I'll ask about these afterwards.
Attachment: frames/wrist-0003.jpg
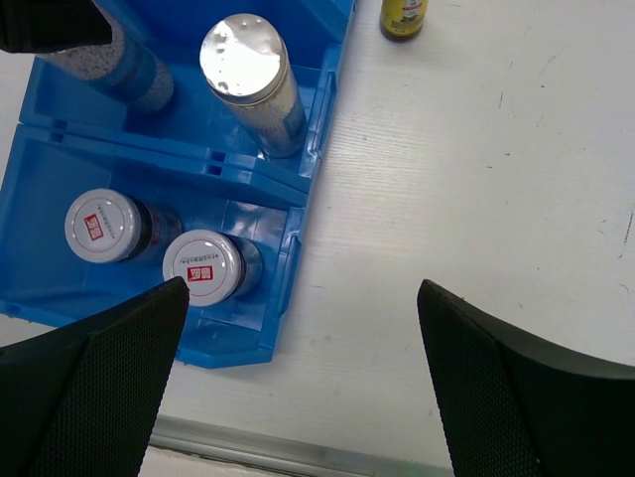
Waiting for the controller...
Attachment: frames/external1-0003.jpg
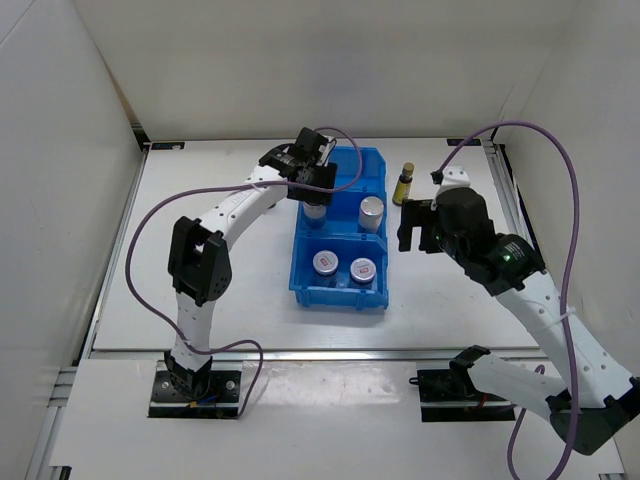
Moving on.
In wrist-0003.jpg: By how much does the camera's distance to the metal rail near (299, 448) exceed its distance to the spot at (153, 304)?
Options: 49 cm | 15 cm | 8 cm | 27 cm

27 cm

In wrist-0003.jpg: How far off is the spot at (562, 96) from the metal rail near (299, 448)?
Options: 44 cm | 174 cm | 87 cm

44 cm

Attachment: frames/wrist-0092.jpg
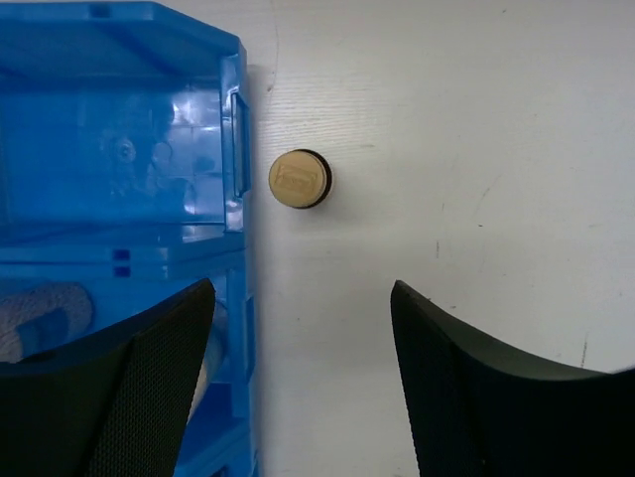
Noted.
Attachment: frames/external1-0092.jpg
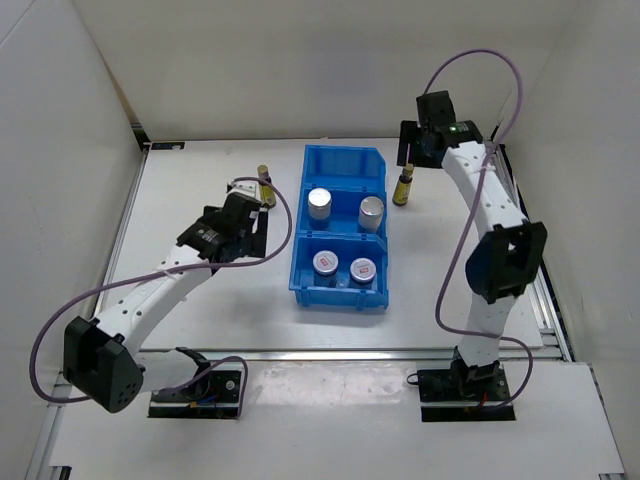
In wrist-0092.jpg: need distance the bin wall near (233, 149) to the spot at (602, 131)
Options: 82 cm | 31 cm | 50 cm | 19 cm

31 cm

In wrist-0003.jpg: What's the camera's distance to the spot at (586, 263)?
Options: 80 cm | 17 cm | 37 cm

37 cm

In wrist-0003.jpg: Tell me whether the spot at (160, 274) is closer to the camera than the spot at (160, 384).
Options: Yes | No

No

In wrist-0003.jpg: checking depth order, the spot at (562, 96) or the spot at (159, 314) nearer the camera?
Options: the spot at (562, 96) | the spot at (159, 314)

the spot at (159, 314)

